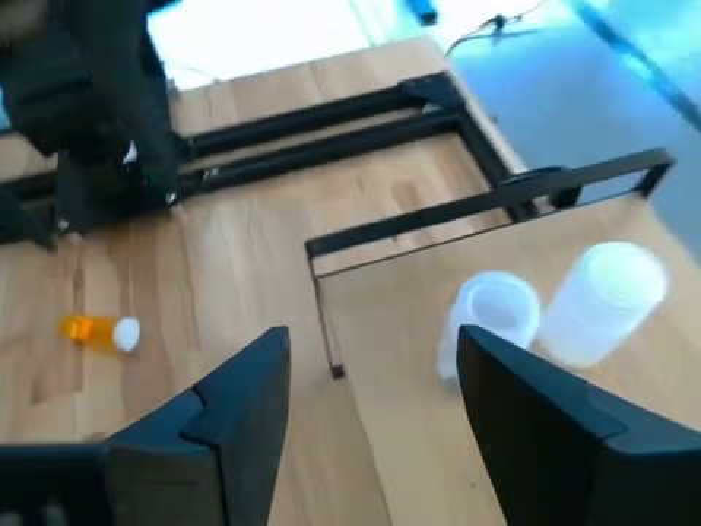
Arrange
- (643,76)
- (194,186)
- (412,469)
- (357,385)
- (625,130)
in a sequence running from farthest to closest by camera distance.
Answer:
(643,76) > (625,130) > (194,186) > (357,385) > (412,469)

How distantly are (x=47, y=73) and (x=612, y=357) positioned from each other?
43.0 centimetres

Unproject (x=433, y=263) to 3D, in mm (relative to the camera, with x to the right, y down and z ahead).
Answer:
(46, 0, 265)

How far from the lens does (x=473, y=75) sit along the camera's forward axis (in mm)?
1904

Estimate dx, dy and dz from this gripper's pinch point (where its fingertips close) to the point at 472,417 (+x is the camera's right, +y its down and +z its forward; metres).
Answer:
(0.017, 0.013, -0.012)

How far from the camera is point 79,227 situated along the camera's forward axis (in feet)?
1.485

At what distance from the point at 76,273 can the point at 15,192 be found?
0.438ft

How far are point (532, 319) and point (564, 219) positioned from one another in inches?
4.95

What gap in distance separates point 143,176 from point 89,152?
0.055m

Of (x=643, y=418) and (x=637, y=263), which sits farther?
(x=637, y=263)

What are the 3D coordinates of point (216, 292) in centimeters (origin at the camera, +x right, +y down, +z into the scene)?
(-12.3, 2.7, 43.0)

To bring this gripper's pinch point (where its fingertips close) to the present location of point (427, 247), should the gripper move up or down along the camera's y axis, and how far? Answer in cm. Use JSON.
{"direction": "up", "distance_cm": 2.7}

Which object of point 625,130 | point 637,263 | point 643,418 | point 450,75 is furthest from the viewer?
point 625,130

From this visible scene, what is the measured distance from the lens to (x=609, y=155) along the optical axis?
163.2 cm

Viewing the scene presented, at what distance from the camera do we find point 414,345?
23.8 cm

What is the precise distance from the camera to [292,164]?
50.3cm

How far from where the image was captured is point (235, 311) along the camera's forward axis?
1.371ft

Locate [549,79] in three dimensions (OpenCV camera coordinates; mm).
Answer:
(779, -718, 1860)

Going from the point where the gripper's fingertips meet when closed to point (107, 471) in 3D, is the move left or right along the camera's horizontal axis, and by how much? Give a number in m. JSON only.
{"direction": "left", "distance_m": 0.026}

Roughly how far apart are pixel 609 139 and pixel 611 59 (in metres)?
0.476

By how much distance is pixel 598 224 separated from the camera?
27.6 centimetres

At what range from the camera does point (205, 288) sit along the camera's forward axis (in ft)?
1.418

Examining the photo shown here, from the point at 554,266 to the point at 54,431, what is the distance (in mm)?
384

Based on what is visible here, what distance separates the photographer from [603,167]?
24.9 centimetres

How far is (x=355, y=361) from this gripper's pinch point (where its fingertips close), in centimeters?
12.8

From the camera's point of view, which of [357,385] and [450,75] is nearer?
[357,385]

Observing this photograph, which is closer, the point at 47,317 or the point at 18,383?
the point at 18,383
